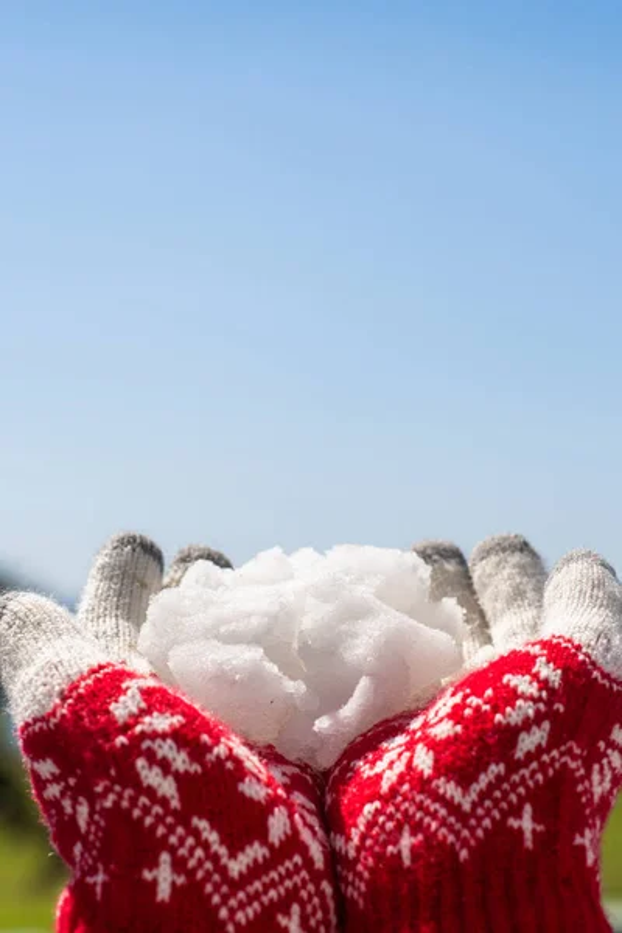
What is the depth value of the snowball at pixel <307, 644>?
55.0 cm
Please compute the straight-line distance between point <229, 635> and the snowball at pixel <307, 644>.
2.7 cm
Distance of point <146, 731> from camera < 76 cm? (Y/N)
Y
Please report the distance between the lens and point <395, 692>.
54.5 cm
